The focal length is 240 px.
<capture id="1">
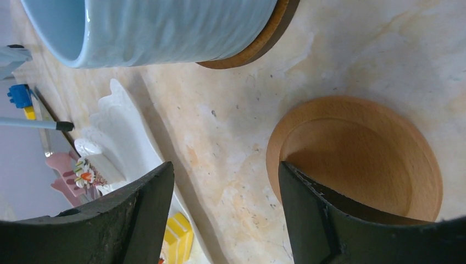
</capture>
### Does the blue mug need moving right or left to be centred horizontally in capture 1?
Right.

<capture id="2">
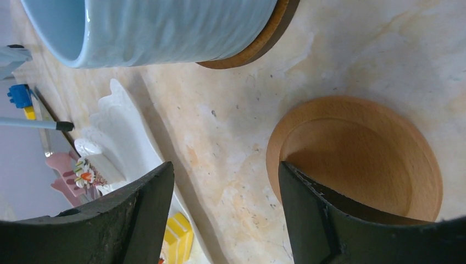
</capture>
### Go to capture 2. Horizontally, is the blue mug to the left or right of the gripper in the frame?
Left.

